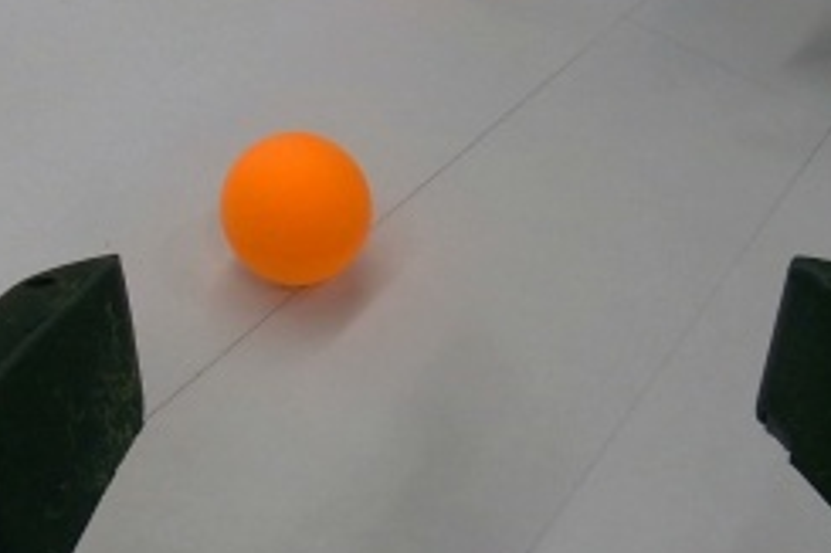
The orange ball lies at roughly 7.1 in from the camera.
For the orange ball, the width is 1.5 in.
